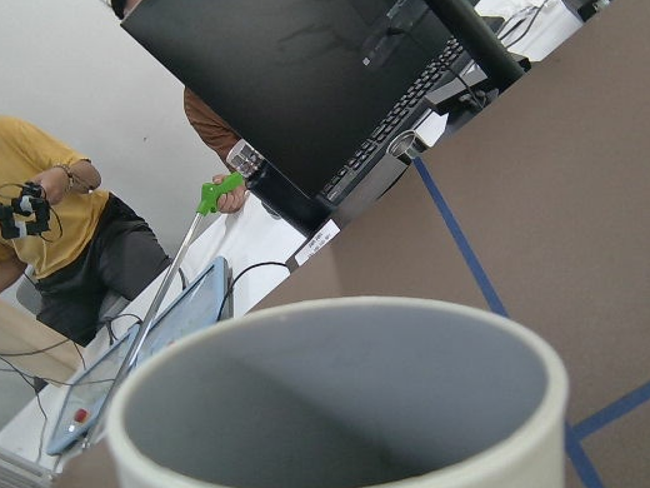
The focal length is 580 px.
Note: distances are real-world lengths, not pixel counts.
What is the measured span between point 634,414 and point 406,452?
0.842ft

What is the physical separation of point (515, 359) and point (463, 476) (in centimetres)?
4.4

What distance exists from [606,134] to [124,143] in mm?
2441

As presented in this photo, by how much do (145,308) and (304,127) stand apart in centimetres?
91.9

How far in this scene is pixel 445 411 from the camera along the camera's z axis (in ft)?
0.452

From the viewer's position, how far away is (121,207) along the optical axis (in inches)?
77.47

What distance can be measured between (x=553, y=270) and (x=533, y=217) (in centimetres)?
6.7

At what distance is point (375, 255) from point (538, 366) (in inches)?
20.73

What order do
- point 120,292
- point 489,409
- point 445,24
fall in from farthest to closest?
point 120,292 > point 445,24 > point 489,409

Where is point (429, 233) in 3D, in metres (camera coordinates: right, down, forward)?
(0.106, -0.011, 0.594)

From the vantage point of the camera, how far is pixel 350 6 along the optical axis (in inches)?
27.93

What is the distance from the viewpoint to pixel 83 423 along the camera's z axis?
4.003 ft

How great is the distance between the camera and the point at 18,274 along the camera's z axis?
6.455 feet

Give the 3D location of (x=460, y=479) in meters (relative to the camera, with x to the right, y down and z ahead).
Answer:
(0.019, 0.034, 0.084)

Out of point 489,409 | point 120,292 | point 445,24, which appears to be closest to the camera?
point 489,409

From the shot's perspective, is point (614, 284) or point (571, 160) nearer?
point (614, 284)

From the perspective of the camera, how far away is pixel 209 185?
134.9 cm

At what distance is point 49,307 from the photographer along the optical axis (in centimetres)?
191.0

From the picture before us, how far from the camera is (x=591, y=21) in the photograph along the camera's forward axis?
0.616m

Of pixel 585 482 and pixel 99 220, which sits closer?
pixel 585 482

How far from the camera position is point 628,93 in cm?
51.0

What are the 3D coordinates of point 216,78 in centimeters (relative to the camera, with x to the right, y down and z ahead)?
(-12.6, -19.3, 67.1)

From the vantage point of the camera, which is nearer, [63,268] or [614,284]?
[614,284]
